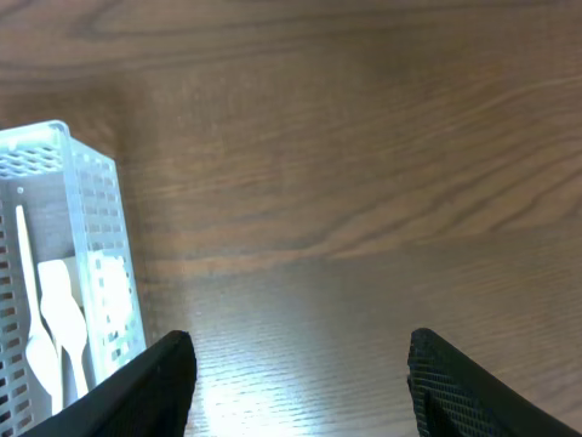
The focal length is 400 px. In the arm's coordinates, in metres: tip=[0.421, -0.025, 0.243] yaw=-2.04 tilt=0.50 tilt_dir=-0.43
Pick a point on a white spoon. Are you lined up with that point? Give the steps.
White spoon: at (40, 351)
Going straight down, the gripper lands at: (302, 275)
Offset right in the picture: about -0.227 m
Offset up in the picture: about -0.067 m
Picture right, in the arm's axes = (cos(yaw), sin(yaw)) = (cos(-2.04), sin(-2.04)) = (-0.452, -0.892)
Picture up, in the arm's axes = (-sin(yaw), cos(yaw)) = (0.892, -0.452)
Move = offset right * picture right + offset up * picture up = -0.227 * (-0.452, -0.892) + (-0.067) * (0.892, -0.452) = (0.043, 0.233) m
Goal = tip + move = (0.421, -0.025) + (0.043, 0.233) = (0.464, 0.208) m
Length of the move = sqrt(0.043^2 + 0.233^2) = 0.237 m
Lined up (within 0.02 m)? 0.237 >= 0.02, so no
